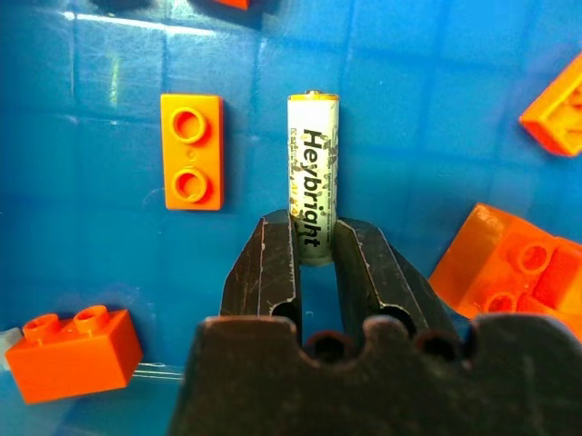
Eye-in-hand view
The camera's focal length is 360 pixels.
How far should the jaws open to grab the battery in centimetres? 1.4cm
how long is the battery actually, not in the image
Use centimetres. 5.2cm
